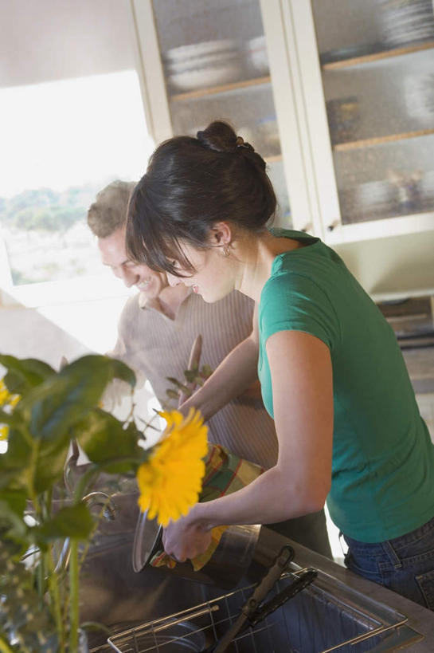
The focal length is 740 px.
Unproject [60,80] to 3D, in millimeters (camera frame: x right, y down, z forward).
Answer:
(-664, -1047, 3152)

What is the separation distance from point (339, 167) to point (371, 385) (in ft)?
5.76

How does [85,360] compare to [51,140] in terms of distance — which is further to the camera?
[51,140]

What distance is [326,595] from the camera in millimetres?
935

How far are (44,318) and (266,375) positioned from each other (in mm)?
2438

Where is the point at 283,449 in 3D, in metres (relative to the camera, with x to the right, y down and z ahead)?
(0.08, 0.14, 0.84)

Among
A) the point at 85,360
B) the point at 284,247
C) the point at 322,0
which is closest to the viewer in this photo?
the point at 85,360

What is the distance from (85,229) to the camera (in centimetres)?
328

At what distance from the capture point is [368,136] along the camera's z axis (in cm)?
261

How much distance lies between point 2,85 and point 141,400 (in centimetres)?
148

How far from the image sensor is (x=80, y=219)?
329 cm

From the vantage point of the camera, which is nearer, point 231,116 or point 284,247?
point 284,247

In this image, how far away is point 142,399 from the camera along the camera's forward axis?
3.13 meters

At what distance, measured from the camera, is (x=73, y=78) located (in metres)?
3.14

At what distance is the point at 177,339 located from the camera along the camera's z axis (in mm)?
1649

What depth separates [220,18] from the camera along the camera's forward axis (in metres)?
2.65

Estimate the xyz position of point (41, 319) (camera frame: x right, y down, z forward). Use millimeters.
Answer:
(-787, -32, 3328)

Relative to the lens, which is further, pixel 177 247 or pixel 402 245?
pixel 402 245

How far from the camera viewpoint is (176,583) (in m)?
1.18

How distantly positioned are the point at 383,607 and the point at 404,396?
0.29m

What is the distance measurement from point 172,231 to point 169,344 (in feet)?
2.06

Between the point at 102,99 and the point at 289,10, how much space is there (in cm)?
95

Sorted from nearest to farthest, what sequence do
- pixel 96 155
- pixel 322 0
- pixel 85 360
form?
1. pixel 85 360
2. pixel 322 0
3. pixel 96 155
